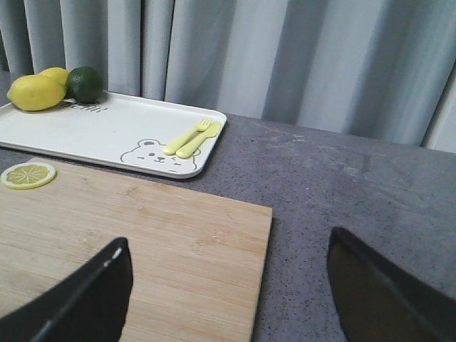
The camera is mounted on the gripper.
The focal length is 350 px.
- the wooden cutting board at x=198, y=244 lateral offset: Left by 3 centimeters.
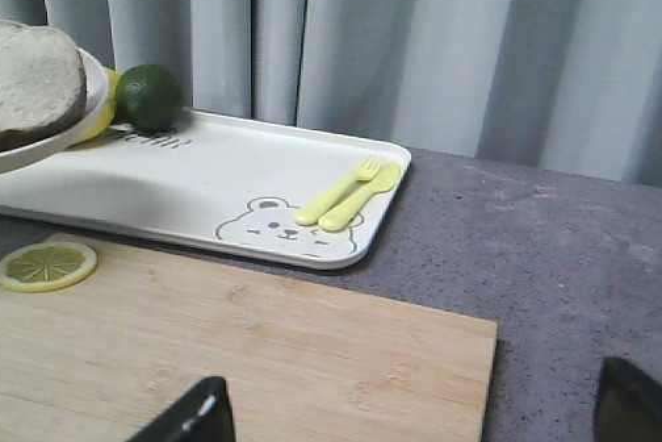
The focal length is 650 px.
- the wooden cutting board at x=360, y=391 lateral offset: Left by 3 centimeters.
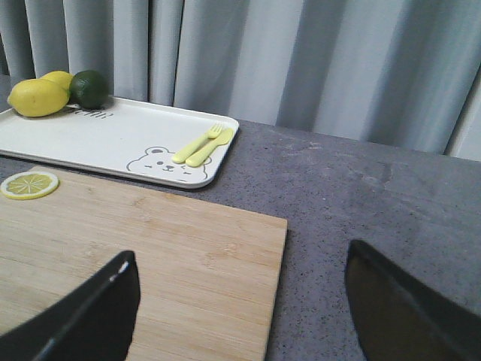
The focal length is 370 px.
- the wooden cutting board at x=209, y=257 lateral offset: Left by 3 centimeters.
